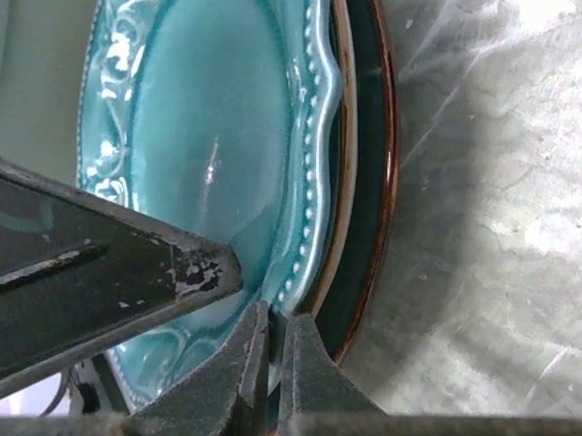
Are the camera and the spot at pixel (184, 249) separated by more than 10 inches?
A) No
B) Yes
A

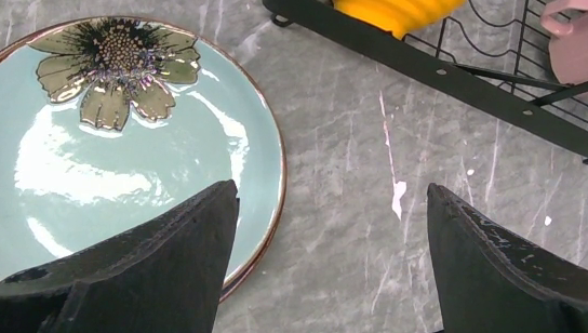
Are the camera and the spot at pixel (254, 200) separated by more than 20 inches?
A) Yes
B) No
B

